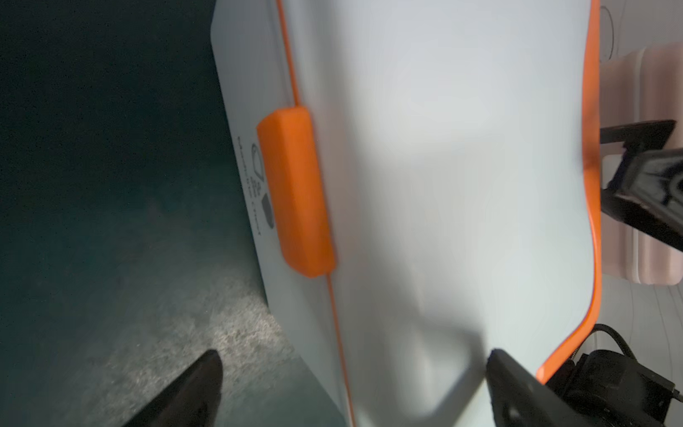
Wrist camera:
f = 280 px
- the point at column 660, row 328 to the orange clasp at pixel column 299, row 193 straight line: 73.4 centimetres
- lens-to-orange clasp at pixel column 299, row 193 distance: 8.0 centimetres
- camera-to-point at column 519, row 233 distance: 9.7 centimetres
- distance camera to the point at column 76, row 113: 15.5 centimetres
